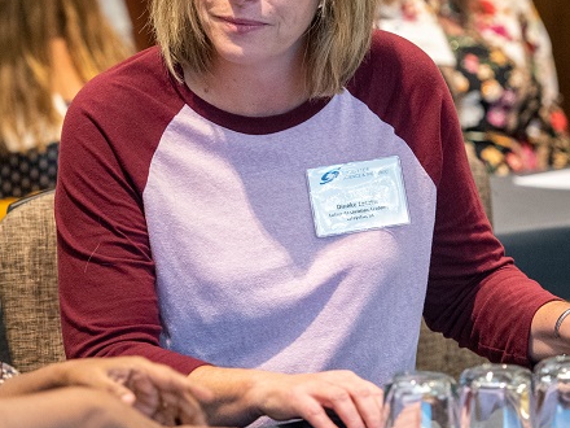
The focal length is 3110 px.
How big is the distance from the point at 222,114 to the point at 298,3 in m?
0.18

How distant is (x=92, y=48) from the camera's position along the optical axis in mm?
7516

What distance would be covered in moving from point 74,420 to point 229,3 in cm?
117

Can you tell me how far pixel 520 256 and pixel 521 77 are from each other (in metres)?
2.00

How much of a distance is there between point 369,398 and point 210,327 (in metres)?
0.57

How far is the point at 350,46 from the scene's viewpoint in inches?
161

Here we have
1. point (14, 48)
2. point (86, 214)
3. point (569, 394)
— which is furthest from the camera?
point (14, 48)

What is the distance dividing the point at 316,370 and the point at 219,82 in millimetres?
405

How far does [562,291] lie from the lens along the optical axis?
20.2ft

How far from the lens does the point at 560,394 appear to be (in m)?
3.25

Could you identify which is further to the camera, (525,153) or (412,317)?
(525,153)

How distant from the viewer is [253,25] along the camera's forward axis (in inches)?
156

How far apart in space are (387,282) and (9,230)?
0.65m

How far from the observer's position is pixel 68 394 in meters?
2.91

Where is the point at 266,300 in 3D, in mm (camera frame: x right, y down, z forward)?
(-24, 110, 3975)

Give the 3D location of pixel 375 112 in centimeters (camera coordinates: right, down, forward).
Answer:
(12, -14, 418)

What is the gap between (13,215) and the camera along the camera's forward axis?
177 inches

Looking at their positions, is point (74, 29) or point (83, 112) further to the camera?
point (74, 29)

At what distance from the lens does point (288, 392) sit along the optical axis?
3505 mm

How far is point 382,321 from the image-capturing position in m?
4.09

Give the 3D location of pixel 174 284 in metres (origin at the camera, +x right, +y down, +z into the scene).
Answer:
(-0.14, 0.09, 3.96)

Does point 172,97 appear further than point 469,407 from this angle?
Yes

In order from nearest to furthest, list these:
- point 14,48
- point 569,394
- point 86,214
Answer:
point 569,394 < point 86,214 < point 14,48
